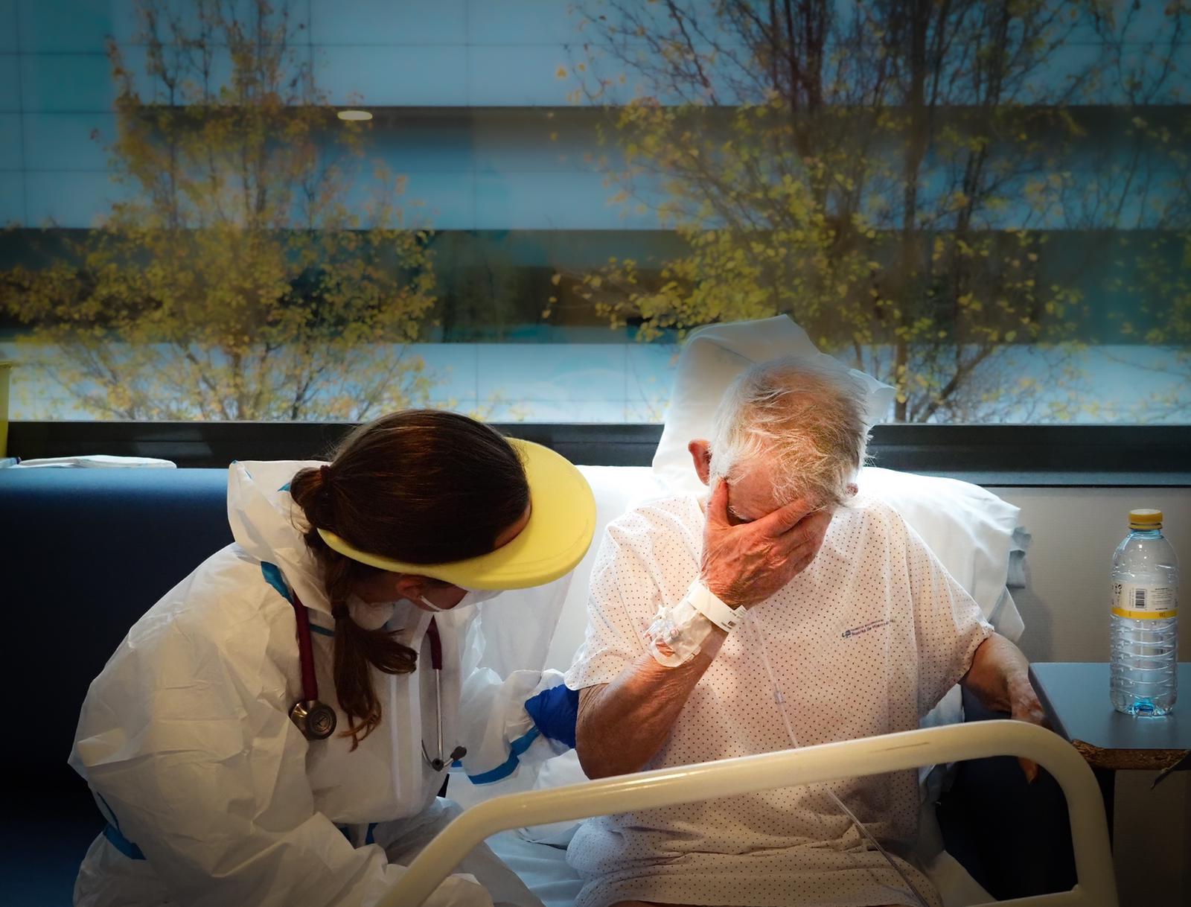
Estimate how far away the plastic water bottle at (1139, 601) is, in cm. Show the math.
Edges: (1143, 509), (1143, 717)
True size ≈ 30.5 cm
Size in pixels = 717 − 509 = 208 px
Focal length ≈ 1050 px
Depth = focal length × true size / size in pixels = 1050 × 30.5 / 208 = 154.0 cm
